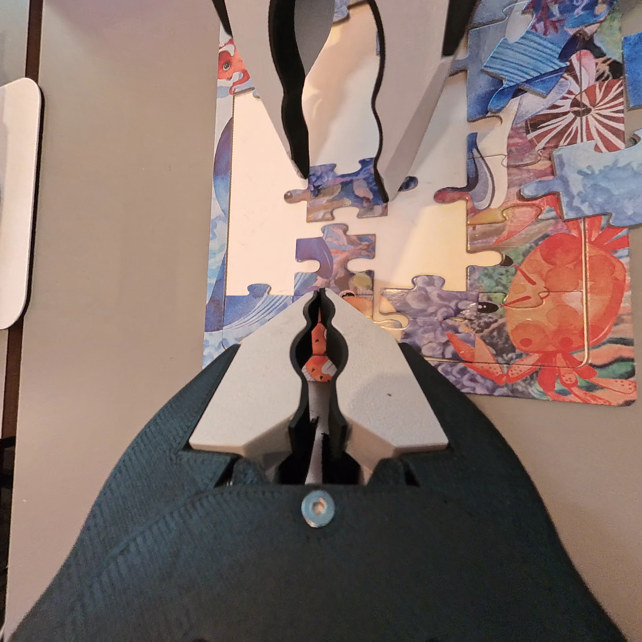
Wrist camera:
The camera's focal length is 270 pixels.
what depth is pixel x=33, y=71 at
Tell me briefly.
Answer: It's roughly 245 mm from the lens.
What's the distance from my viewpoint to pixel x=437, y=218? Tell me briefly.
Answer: I'd say 140 mm.
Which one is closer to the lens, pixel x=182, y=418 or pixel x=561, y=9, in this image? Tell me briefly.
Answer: Pixel x=182, y=418 is nearer.
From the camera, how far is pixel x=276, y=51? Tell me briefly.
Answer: 103 mm, roughly.
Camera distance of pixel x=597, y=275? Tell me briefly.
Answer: Depth: 119 mm.
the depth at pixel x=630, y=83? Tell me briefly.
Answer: 120 mm.
